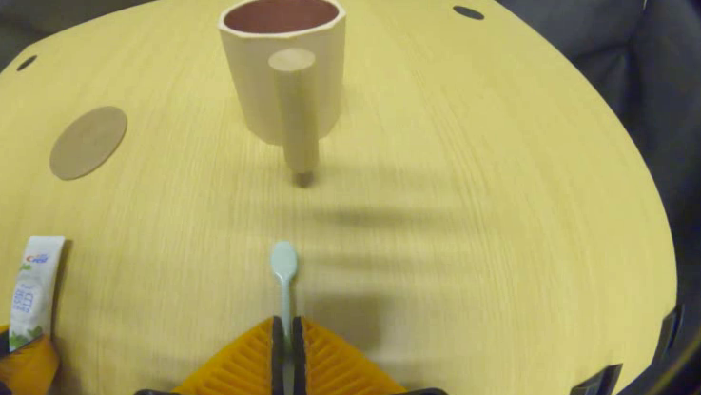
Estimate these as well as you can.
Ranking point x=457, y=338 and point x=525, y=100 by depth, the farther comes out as point x=525, y=100.
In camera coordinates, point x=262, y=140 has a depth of 21.7 cm.
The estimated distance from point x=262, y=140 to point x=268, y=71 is 7.5 cm.
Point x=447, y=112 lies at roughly 25.1 cm from the camera.
